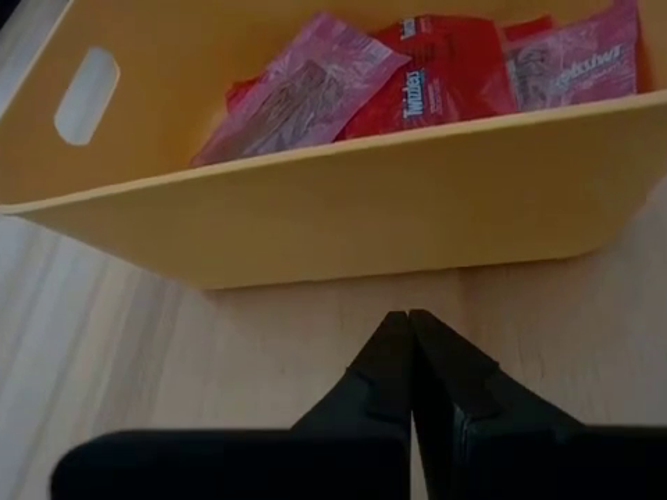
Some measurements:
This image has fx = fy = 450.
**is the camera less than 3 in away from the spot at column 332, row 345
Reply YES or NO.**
NO

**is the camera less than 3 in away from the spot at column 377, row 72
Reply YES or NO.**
NO

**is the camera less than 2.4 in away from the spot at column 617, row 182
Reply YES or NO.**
NO

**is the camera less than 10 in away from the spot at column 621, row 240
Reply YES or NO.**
YES

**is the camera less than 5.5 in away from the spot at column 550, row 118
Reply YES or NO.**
YES

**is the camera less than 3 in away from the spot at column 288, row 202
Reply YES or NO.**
NO

